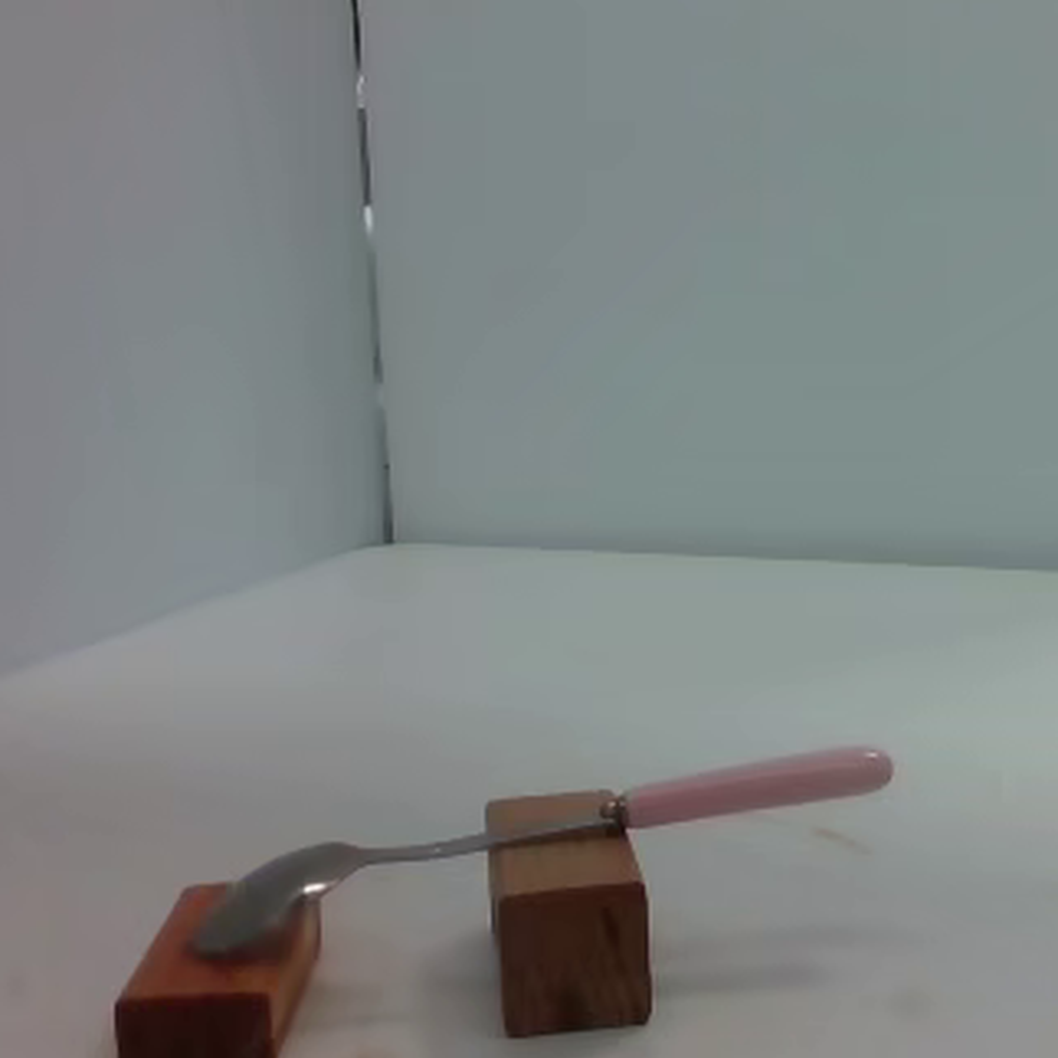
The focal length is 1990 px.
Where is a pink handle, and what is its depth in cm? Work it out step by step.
Pixel: (840, 774)
Edges: (623, 806), (889, 765)
Apparent size = sqrt((889 - 623)^2 + (806 - 765)^2) = 269 px
Actual size ≈ 5.8 cm
Depth = focal length * actual size / apparent size = 1990 * 5.8 / 269 = 42.9 cm
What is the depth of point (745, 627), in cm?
73.5
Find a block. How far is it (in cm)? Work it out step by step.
Pixel: (191, 1013)
Edges: (129, 979), (306, 979)
Apparent size = 306 - 129 = 177 px
Actual size ≈ 3.6 cm
Depth = focal length * actual size / apparent size = 1990 * 3.6 / 177 = 40.5 cm
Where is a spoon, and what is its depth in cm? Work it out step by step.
Pixel: (263, 899)
Edges: (204, 919), (867, 747)
Apparent size = sqrt((867 - 204)^2 + (919 - 747)^2) = 685 px
Actual size ≈ 14.4 cm
Depth = focal length * actual size / apparent size = 1990 * 14.4 / 685 = 41.8 cm
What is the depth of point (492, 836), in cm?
42.6
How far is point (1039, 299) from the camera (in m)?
0.785
